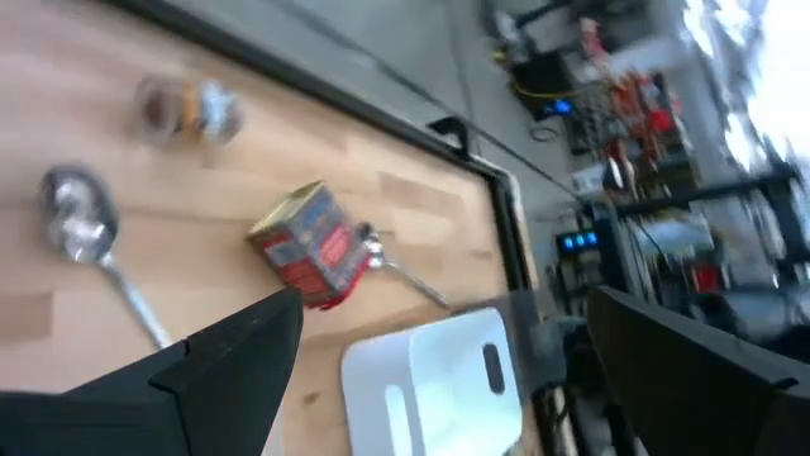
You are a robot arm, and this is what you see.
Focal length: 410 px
Question: on the wrist cam picture how far up or down is the thin handle at (139, 305) from where the fingers aim
(in millimetres) Number only. Count up as positive.
Answer: -68

Question: Operator check: the thin handle at (139, 305) left or right of TCP?
Answer: left

Question: How far does the thin handle at (139, 305) lie from the point of view of this shot? (in millimetres) Number only.
Answer: 240

Question: Distance from the end of the fingers to the spoon at (423, 289), please. (in millimetres) Number only.
Answer: 390

